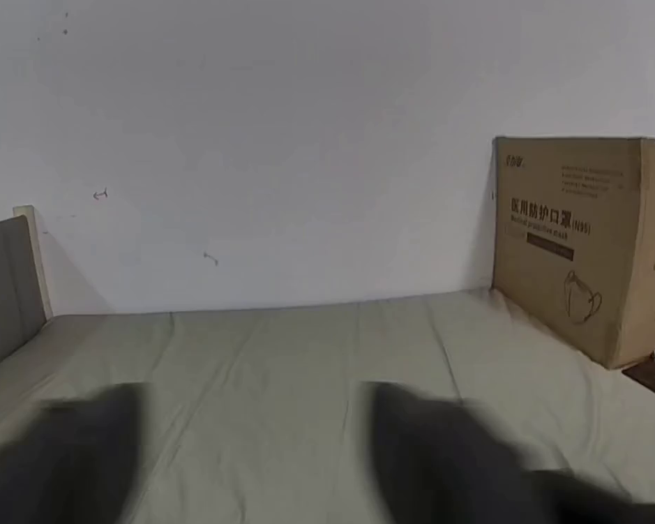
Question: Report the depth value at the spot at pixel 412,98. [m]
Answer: approximately 1.118 m

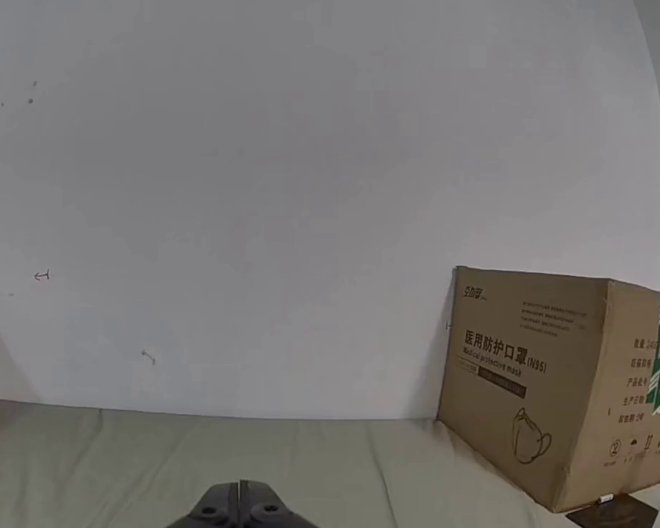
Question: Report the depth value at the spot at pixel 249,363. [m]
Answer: approximately 1.106 m

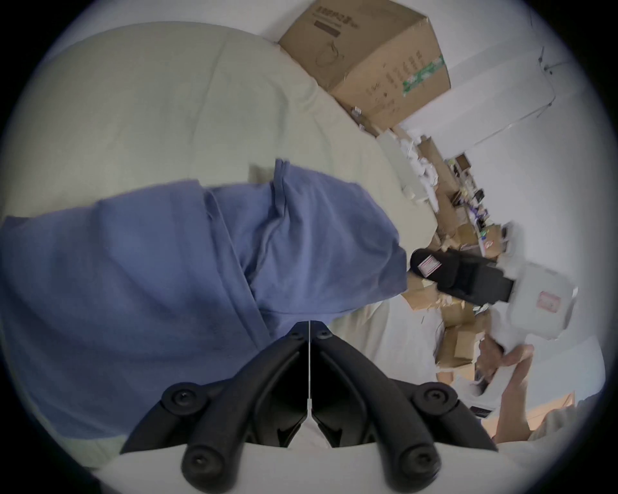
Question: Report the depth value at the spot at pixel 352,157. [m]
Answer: approximately 0.349 m

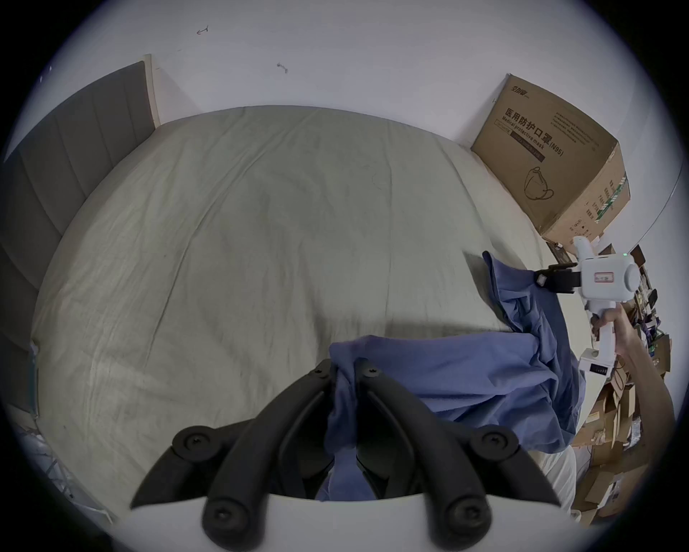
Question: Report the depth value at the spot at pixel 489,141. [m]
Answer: approximately 0.650 m

